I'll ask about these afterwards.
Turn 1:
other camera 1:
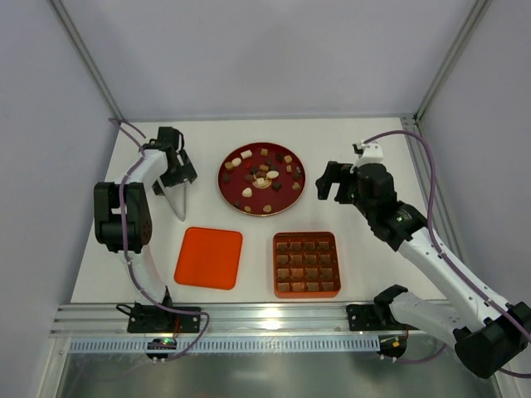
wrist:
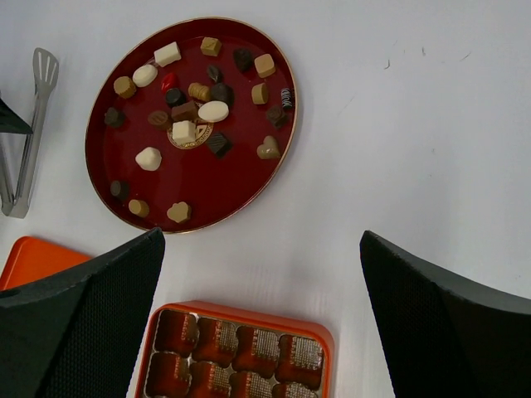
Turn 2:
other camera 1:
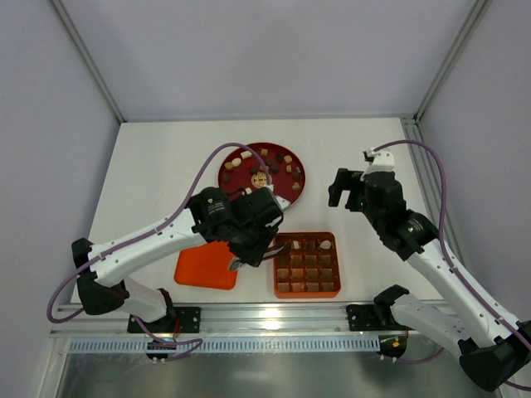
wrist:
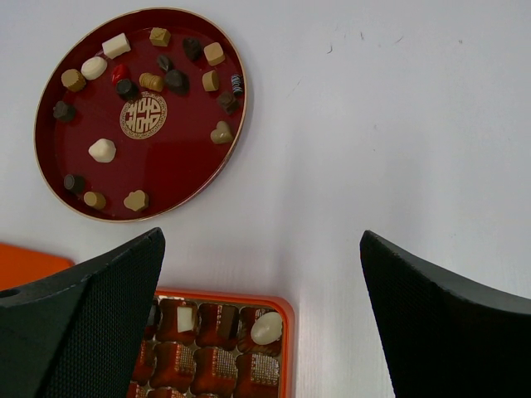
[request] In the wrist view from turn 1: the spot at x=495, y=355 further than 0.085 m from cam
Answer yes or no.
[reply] no
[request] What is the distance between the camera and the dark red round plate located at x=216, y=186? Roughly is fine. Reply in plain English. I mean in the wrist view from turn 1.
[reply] The distance between the lens and the dark red round plate located at x=216, y=186 is 0.41 m.
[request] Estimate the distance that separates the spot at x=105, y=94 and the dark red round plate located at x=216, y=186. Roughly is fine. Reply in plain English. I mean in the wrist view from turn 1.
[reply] Measured point to point, the spot at x=105, y=94 and the dark red round plate located at x=216, y=186 are 0.23 m apart.
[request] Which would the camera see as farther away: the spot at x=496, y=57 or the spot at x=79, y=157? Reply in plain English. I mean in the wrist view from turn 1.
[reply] Depth comparison of the spot at x=496, y=57 and the spot at x=79, y=157: the farther is the spot at x=79, y=157.
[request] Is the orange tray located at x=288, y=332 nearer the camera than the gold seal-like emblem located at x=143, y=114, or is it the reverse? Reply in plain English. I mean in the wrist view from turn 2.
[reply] Checking the orange tray located at x=288, y=332 against the gold seal-like emblem located at x=143, y=114, the one with less depth is the orange tray.
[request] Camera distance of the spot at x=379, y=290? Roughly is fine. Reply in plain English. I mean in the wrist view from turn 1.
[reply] The spot at x=379, y=290 appears at a camera distance of 0.13 m.
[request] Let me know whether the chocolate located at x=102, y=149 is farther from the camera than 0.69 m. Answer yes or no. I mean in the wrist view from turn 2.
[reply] no
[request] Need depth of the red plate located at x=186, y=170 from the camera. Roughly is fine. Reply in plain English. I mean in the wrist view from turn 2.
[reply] The camera sees the red plate located at x=186, y=170 at a depth of 0.41 m.
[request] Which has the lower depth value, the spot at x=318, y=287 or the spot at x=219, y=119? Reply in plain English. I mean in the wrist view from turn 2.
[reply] Of the spot at x=318, y=287 and the spot at x=219, y=119, nearest the camera position is the spot at x=318, y=287.
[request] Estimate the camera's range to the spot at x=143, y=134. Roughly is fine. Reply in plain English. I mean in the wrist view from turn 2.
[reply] The depth at the spot at x=143, y=134 is 0.43 m.
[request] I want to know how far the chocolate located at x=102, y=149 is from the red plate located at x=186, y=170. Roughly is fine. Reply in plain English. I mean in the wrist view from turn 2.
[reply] The red plate located at x=186, y=170 lies at a distance from the chocolate located at x=102, y=149 of about 0.12 m.
